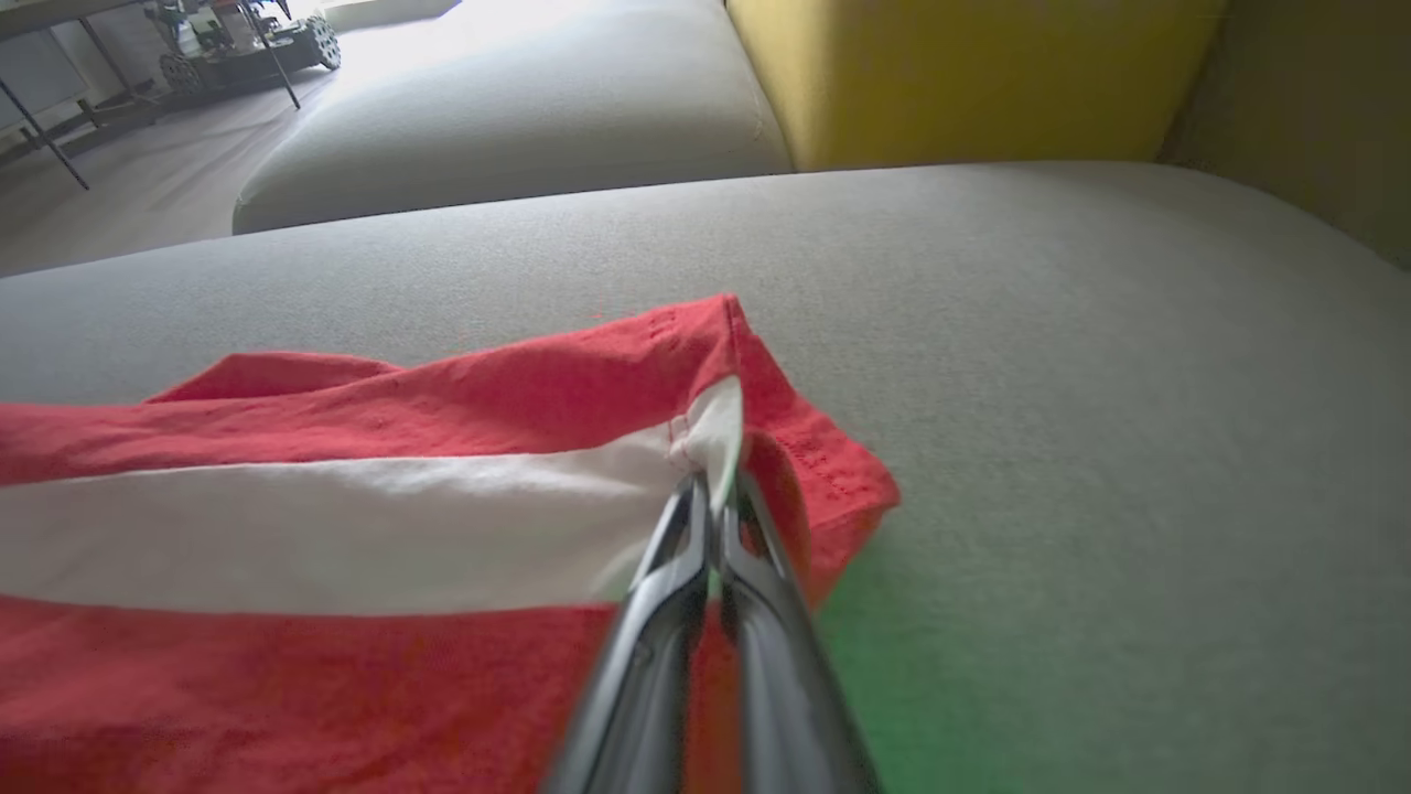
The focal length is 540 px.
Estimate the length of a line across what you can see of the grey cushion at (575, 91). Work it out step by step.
Physical span ≈ 49.6 cm
Endpoints: (305, 122), (752, 72)
Apparent span = √((752 - 305)² + (122 - 72)²) = 450 px
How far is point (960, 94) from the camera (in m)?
0.42
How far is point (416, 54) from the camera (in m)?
0.72
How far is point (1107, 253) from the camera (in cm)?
25.7
